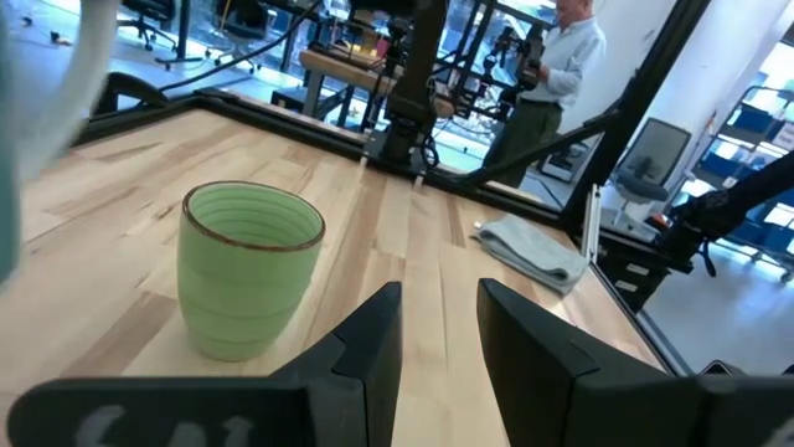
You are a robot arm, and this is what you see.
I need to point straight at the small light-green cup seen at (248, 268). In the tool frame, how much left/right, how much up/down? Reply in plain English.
Aligning the claw with the small light-green cup seen at (248, 268) in the tool frame takes 9.8 centimeters to the left and 4.5 centimeters down.
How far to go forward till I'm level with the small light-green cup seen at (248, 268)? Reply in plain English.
In the gripper's forward direction, the gap from the tips to the small light-green cup seen at (248, 268) measures 11.1 centimeters.
